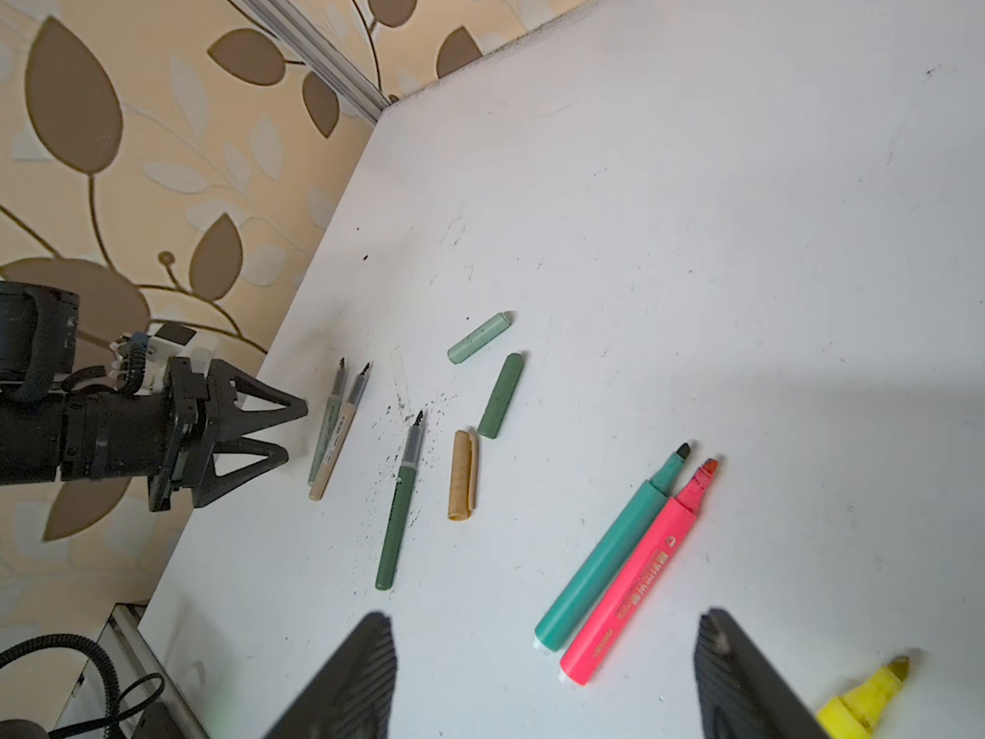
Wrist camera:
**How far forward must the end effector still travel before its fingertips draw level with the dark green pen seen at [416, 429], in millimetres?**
271 mm.

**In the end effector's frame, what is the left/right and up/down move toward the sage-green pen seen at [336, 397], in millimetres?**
Left by 199 mm / down by 170 mm.

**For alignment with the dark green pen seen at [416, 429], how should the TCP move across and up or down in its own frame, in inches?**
Left by 3.8 in / down by 5.6 in.

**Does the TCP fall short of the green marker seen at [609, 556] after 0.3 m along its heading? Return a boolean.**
False

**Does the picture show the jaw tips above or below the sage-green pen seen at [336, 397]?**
Below.

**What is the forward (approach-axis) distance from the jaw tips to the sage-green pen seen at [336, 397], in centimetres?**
36.1 cm.

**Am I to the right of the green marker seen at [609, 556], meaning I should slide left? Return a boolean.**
False

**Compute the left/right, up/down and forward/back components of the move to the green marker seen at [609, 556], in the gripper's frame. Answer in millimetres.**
Right by 35 mm / down by 115 mm / forward by 127 mm.

